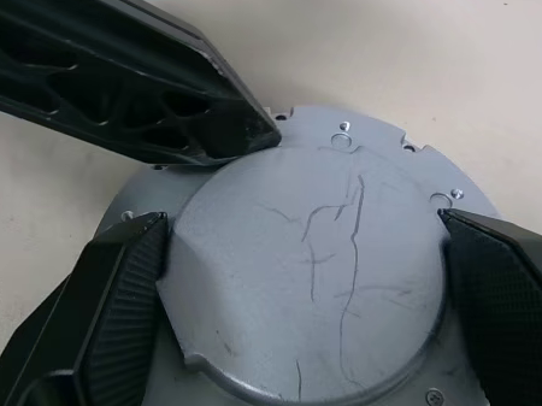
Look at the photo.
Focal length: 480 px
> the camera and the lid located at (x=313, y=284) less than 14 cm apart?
Yep
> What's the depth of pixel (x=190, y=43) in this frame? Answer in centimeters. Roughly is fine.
About 9 cm
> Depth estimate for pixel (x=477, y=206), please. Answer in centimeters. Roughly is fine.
About 11 cm
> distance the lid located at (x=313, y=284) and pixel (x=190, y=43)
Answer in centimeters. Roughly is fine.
About 5 cm
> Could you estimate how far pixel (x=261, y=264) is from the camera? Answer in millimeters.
About 90 mm
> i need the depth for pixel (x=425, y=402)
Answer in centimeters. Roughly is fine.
About 8 cm
